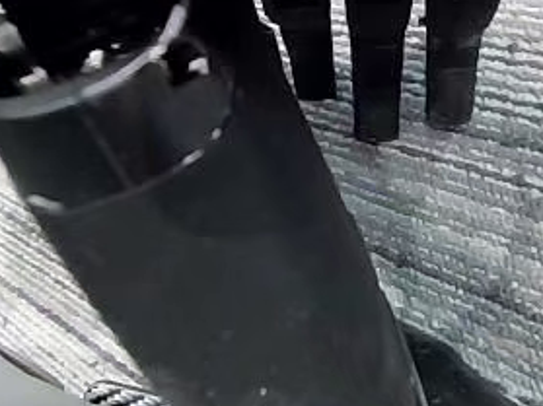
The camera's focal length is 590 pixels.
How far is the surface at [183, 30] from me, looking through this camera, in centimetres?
approximately 6.2 cm
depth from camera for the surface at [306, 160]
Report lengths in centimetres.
approximately 8.1 cm
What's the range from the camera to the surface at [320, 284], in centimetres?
approximately 8.5 cm
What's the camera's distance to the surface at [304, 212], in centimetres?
approximately 8.1 cm
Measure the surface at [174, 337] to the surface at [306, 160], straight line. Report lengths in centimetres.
approximately 2.9 cm
